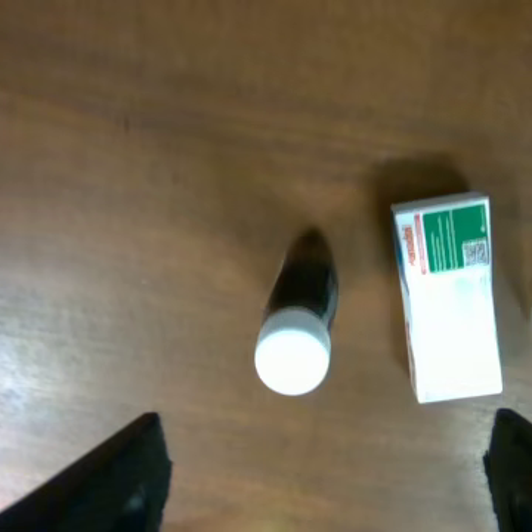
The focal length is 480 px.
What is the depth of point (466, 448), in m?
0.332
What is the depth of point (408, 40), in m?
0.257
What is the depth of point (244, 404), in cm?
32.0
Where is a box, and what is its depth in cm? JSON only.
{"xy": [441, 223], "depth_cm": 25.7}
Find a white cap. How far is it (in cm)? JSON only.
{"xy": [293, 346], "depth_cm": 18.7}
